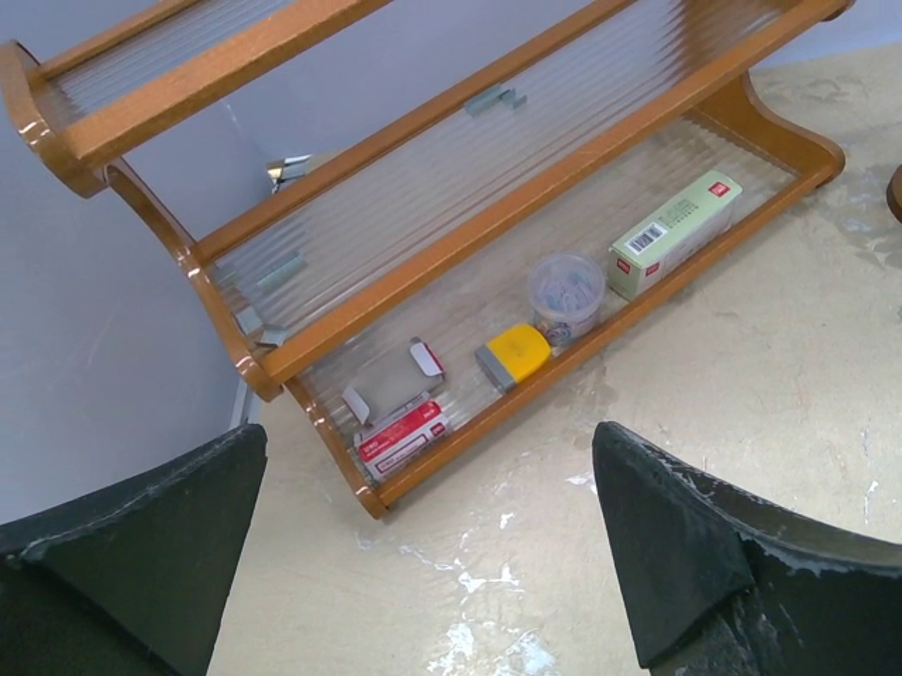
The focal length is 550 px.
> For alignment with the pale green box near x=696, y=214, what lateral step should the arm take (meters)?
0.20 m right to line up with the pale green box near x=696, y=214.
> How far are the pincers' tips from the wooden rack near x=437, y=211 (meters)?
0.24 m, roughly.
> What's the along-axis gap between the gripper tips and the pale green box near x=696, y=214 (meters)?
The pale green box near x=696, y=214 is 0.28 m ahead.
